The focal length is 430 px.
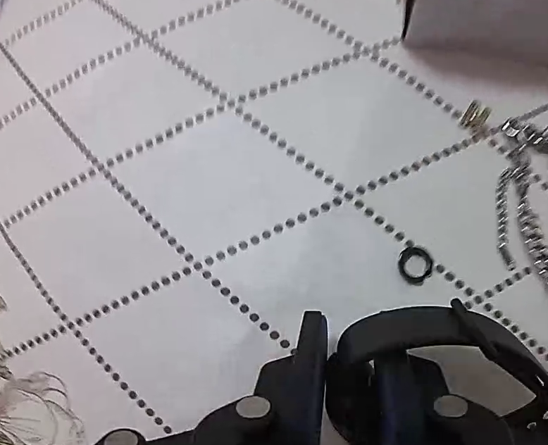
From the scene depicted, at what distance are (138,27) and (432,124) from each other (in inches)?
5.89

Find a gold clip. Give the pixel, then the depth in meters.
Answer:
(477, 118), 0.164 meters

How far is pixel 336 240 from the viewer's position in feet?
0.523

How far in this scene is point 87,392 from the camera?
15.7 cm

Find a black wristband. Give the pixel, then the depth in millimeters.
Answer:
(456, 337), 103 millimeters

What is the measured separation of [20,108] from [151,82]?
0.078 meters

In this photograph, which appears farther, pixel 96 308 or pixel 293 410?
pixel 96 308

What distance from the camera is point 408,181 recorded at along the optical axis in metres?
0.161

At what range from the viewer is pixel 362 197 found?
0.531 ft

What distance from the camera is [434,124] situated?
0.165m

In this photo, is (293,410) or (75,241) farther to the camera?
(75,241)

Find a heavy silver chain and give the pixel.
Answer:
(544, 217)

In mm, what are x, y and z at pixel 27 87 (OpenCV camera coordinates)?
(-135, -69, 197)

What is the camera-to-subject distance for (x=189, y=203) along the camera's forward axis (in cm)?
17.0

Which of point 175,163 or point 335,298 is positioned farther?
point 175,163

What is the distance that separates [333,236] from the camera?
6.29 inches

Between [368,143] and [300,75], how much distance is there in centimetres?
4.3

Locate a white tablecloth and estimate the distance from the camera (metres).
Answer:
(175, 170), 0.174 metres

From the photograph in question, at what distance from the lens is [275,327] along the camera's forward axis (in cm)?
15.5

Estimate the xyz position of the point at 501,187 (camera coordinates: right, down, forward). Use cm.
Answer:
(9.0, -1.4, 15.5)

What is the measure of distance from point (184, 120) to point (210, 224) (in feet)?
0.157
